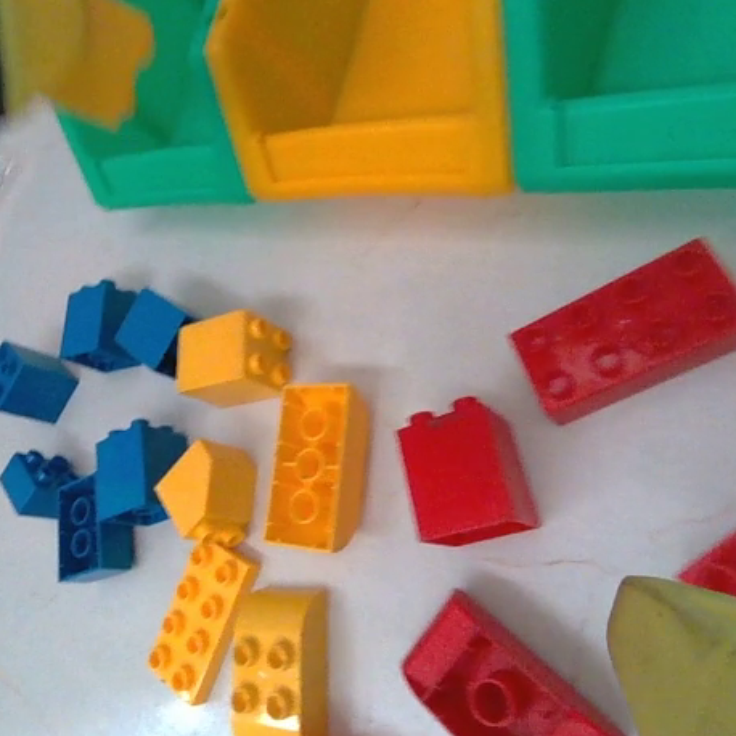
The red lego at x=675, y=314 less wide than 0.08 metres? Answer yes or no. yes
Find the depth of the red lego at x=675, y=314. roughly 0.186 metres
